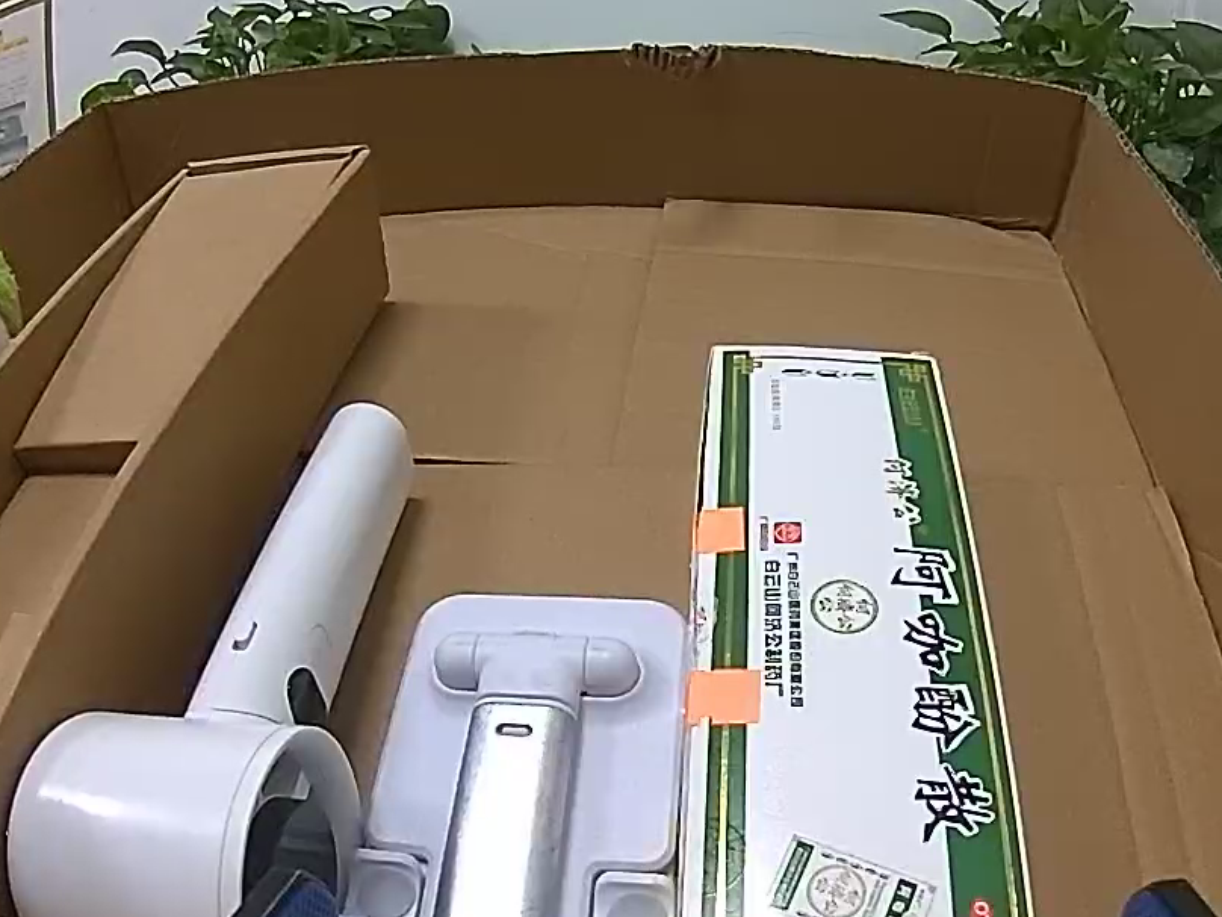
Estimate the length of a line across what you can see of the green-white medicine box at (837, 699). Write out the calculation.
Actual size ~ 5.5 cm
Endpoints: (685, 698), (1002, 702)
Apparent size = sqrt((1002 - 685)**2 + (702 - 698)**2) = 317 px
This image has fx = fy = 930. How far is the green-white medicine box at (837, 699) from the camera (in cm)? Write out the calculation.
Depth = focal length * actual size / apparent size = 930 * 5.5 / 317 = 16.1 cm
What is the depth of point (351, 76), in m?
0.311
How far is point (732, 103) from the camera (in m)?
0.322
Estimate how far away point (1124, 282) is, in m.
0.279
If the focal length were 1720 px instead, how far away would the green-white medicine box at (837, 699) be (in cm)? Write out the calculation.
Depth = focal length * actual size / apparent size = 1720 * 5.5 / 317 = 29.8 cm
